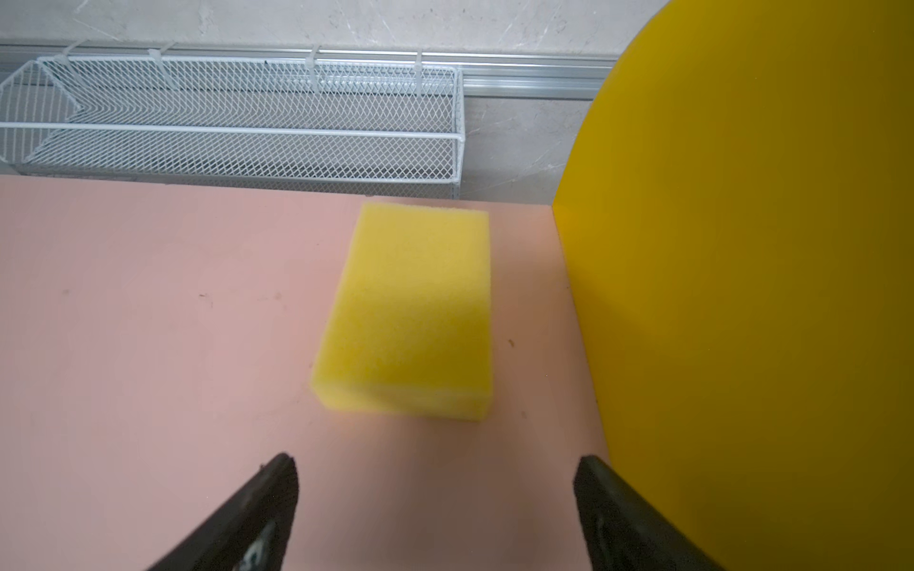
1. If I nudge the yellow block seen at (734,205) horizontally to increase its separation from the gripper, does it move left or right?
Right
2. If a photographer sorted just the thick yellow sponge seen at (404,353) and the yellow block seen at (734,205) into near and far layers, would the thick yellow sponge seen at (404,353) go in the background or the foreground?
The background
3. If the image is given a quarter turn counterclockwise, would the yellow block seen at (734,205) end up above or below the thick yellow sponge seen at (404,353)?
Above
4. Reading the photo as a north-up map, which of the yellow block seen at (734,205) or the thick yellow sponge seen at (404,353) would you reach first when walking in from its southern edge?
The thick yellow sponge
